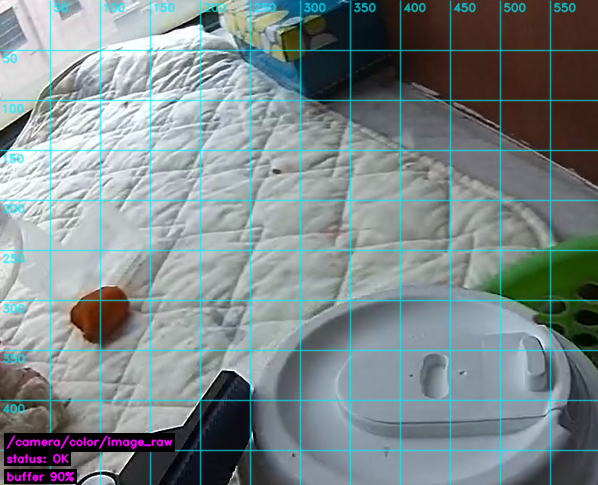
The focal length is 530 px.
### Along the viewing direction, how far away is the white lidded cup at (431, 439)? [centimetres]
about 10.0 cm

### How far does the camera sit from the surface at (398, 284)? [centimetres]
about 31.6 cm

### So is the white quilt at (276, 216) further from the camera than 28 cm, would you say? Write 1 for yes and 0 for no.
1

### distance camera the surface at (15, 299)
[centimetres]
about 46.0 cm

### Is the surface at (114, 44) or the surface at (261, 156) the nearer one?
the surface at (261, 156)

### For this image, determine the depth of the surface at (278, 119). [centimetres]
about 51.1 cm

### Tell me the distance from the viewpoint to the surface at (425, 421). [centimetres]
about 10.2 cm

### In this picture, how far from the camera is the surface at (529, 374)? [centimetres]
about 10.0 cm

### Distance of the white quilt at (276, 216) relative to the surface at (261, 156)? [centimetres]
about 9.3 cm

